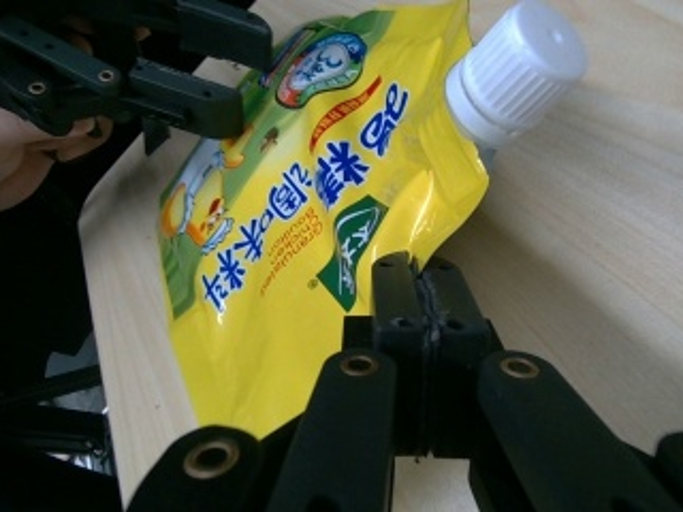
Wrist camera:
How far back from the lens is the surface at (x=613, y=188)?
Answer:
12.7 cm
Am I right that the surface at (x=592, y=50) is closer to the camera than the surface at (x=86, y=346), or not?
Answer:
yes
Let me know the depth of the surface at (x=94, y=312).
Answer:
26.2 cm
